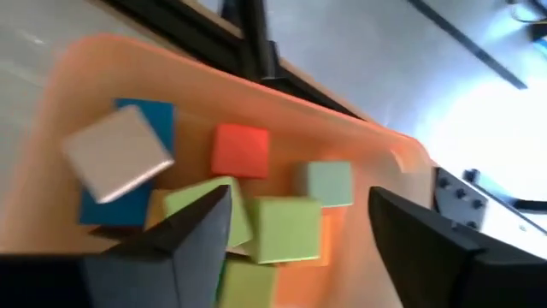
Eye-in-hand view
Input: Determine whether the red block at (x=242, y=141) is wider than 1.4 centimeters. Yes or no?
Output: yes
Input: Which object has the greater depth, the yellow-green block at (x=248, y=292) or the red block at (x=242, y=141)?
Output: the red block
